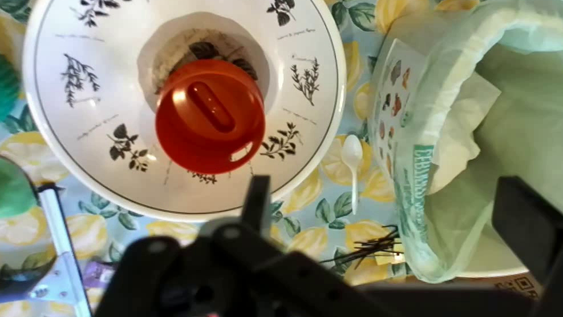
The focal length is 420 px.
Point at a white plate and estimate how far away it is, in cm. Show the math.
Location: (111, 45)
Opposite edges: (23, 79), (346, 79)
Apparent size = 346 − 23 = 323 px
Physical size ≈ 32.6 cm
Depth = focal length × physical size ÷ apparent size = 420 × 32.6 ÷ 323 = 42.4 cm
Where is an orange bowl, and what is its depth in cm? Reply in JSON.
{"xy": [210, 118], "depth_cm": 51.1}
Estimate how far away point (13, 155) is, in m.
0.509
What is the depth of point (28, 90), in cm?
41.1
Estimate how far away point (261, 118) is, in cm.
47.9
